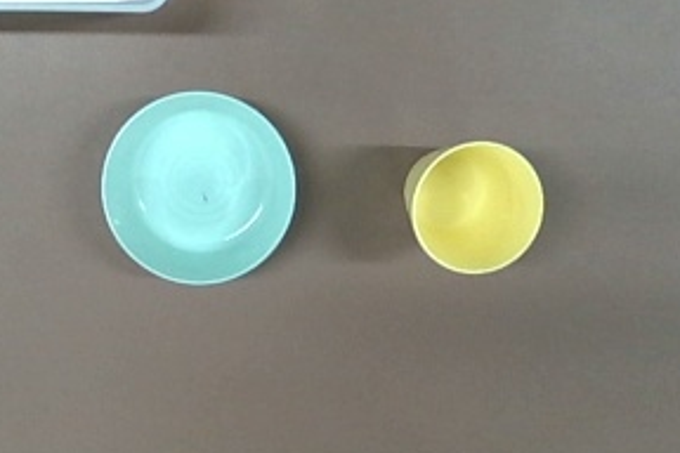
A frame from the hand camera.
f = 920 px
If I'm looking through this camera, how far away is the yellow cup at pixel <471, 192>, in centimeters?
59.7 cm
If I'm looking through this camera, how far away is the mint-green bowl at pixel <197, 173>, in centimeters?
60.1 cm
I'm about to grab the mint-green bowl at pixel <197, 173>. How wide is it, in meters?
0.122 m
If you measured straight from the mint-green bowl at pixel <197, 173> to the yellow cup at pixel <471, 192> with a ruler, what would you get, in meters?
0.179 m
